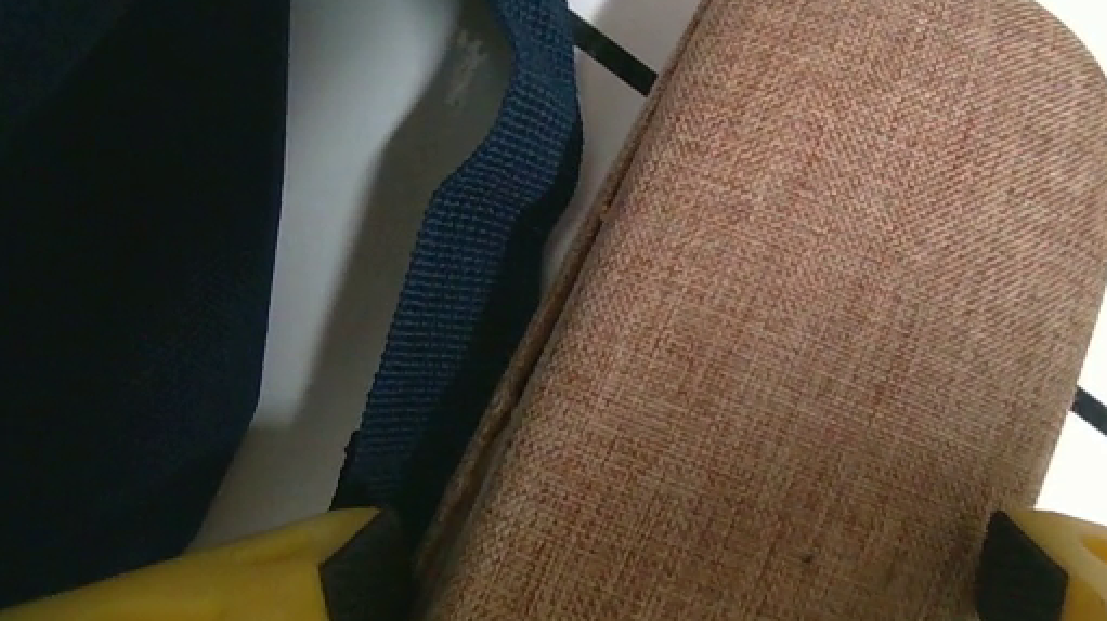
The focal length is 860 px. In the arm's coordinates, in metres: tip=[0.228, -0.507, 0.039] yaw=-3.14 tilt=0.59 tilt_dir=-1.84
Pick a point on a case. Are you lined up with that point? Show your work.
Case: pixel (837, 323)
Going straight down, the gripper lands at: (693, 552)
Gap right in the image ~ 0.014 m
Gap up in the image ~ 0.025 m
Image right, in the arm's axes = (cos(yaw), sin(yaw)) = (cos(-3.14), sin(-3.14)) = (-1.000, -0.002)
Image up, in the arm's axes = (-sin(yaw), cos(yaw)) = (0.002, -1.000)
Move = gap right * image right + gap up * image up = 0.014 * (-1.000, -0.002) + 0.025 * (0.002, -1.000) = (-0.014, -0.025) m
Target = tip + move = (0.228, -0.507) + (-0.014, -0.025) = (0.214, -0.532) m
Distance to move = sqrt((-0.014)**2 + (-0.025)**2) = 0.029 m
Lined up (within 0.02 m)? 0.029 >= 0.02, so no
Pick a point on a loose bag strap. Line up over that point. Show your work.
Loose bag strap: pixel (490, 215)
Going straight down, the gripper lands at: (693, 552)
Gap right in the image ~ -0.023 m
Gap up in the image ~ 0.038 m
Image right, in the arm's axes = (cos(yaw), sin(yaw)) = (cos(-3.14), sin(-3.14)) = (-1.000, -0.002)
Image up, in the arm's axes = (-sin(yaw), cos(yaw)) = (0.002, -1.000)
Move = gap right * image right + gap up * image up = -0.023 * (-1.000, -0.002) + 0.038 * (0.002, -1.000) = (0.023, -0.038) m
Target = tip + move = (0.228, -0.507) + (0.023, -0.038) = (0.251, -0.545) m
Distance to move = sqrt(0.023**2 + (-0.038)**2) = 0.044 m
Lined up before moving (within 0.02 m)? 0.044 >= 0.02, so no
